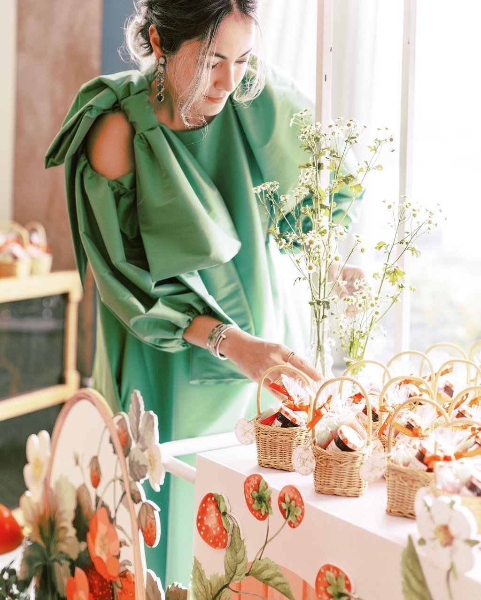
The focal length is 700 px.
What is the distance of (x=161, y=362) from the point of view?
1.50m

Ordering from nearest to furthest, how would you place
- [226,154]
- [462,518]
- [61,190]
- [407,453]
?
[462,518]
[407,453]
[226,154]
[61,190]

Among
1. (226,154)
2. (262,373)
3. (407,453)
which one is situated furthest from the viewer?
(226,154)

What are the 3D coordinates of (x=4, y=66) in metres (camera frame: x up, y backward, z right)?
(1.09, -3.24, -1.09)

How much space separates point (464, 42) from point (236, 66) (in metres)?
1.24

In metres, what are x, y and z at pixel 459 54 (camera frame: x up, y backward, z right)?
(0.77, -2.19, 0.69)

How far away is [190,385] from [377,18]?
1.00 metres

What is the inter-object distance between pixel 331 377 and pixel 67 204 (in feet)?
2.30

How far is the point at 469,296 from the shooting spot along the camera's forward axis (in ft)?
9.61

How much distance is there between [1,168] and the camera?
10.9ft

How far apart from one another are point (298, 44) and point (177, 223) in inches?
30.1

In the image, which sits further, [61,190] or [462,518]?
[61,190]

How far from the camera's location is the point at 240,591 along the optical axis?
93cm

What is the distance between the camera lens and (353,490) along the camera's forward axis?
0.86 metres

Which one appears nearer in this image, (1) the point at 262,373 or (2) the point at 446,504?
(2) the point at 446,504

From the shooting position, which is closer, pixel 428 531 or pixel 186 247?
pixel 428 531

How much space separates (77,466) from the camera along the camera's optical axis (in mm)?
1104

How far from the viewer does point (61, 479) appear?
1.13m

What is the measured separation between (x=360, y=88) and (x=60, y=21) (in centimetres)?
192

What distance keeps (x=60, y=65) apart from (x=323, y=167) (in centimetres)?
246

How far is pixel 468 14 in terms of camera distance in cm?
211

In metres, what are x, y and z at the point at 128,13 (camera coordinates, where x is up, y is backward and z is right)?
(1.22, -2.97, -0.48)

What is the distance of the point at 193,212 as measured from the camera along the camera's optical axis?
1.32 m
